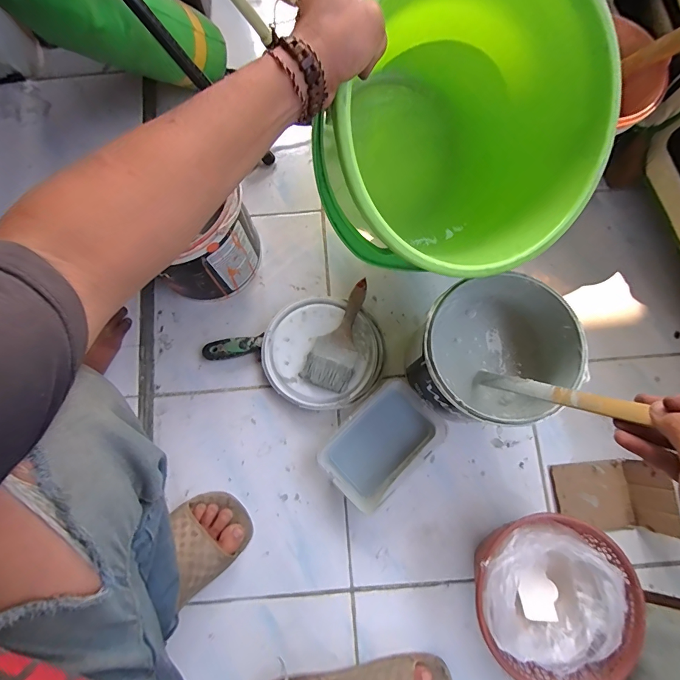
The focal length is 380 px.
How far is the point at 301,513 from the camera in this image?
0.568 metres

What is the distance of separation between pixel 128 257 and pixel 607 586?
0.607 metres

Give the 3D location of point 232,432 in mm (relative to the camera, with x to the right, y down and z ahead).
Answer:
(-167, 143, 590)

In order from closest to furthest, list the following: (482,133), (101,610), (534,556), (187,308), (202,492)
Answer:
1. (101,610)
2. (534,556)
3. (482,133)
4. (202,492)
5. (187,308)

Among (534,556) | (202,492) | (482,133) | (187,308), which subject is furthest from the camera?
(187,308)

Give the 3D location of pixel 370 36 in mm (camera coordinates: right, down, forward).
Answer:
(22, -222, 279)

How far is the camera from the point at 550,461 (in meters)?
0.579

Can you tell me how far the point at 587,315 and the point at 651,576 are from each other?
0.384 m

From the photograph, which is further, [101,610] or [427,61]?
[427,61]

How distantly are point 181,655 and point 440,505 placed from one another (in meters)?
0.416

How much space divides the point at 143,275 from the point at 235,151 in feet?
0.353

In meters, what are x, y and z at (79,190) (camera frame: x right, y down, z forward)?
(-0.153, -0.088, 0.223)

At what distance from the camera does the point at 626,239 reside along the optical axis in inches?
26.58

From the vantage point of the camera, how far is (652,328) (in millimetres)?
628

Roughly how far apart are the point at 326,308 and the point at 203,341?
208 millimetres

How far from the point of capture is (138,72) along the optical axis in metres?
0.597

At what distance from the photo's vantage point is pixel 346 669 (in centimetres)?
52.0

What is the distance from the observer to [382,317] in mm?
632

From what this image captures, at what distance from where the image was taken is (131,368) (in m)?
0.581

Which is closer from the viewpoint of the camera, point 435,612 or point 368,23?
point 368,23

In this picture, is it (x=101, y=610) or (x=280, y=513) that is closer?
(x=101, y=610)

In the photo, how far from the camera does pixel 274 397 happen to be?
0.599m

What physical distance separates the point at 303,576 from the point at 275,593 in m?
0.046
